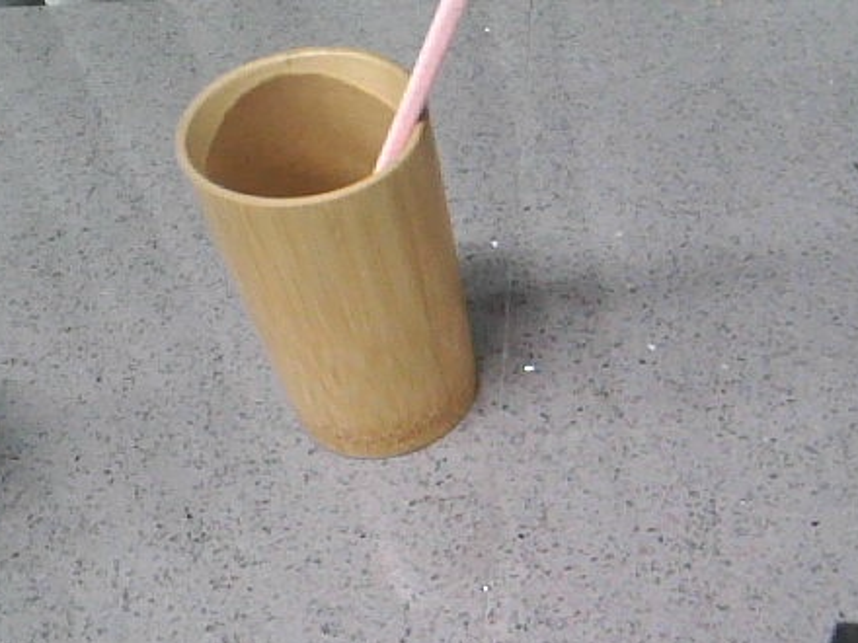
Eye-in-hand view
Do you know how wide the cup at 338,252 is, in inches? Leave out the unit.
2.9

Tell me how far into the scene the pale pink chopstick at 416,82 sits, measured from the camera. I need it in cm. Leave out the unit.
28.7

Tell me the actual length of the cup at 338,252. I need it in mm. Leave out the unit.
147

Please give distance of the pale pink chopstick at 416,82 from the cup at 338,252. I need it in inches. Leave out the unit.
2.2

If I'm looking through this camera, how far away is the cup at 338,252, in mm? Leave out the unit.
295

